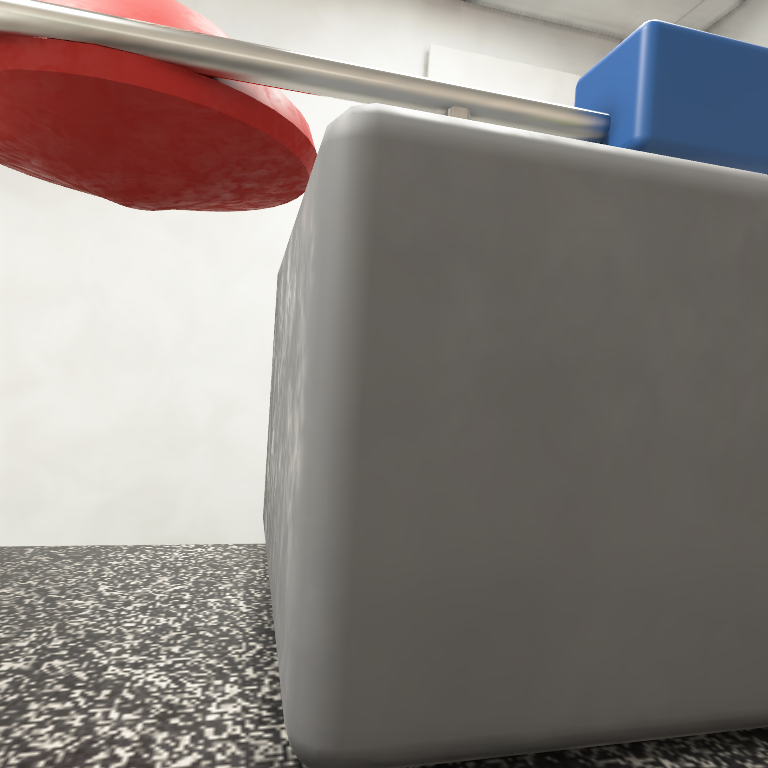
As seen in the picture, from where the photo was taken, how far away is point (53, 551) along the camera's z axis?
0.680 m

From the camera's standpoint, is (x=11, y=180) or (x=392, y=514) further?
(x=11, y=180)

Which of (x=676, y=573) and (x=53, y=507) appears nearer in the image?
(x=676, y=573)

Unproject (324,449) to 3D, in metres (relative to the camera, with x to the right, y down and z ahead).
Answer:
(-0.033, 0.037, 0.313)

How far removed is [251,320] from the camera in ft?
9.492

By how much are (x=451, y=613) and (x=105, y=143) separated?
0.776 m

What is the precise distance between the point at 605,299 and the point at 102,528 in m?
2.954

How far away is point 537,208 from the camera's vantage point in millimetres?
331

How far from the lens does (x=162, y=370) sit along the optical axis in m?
2.798

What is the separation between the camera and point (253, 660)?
18.00 inches

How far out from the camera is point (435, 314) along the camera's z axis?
12.50 inches

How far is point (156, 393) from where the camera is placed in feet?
9.167

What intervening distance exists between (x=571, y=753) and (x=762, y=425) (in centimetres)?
25.2

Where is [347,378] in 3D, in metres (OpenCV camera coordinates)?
(-0.020, -0.003, 0.309)

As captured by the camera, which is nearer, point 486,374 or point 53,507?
point 486,374

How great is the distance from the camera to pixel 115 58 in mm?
656

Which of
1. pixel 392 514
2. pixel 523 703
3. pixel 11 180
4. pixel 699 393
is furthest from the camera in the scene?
pixel 11 180

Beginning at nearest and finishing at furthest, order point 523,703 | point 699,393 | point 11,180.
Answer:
point 523,703 → point 699,393 → point 11,180

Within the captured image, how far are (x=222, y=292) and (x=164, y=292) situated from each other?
0.915ft

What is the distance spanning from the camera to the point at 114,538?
2.769 m

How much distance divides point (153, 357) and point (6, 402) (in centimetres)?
68.7

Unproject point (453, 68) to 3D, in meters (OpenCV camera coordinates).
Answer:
(0.380, -1.724, 3.049)

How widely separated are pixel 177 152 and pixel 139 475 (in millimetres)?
2329
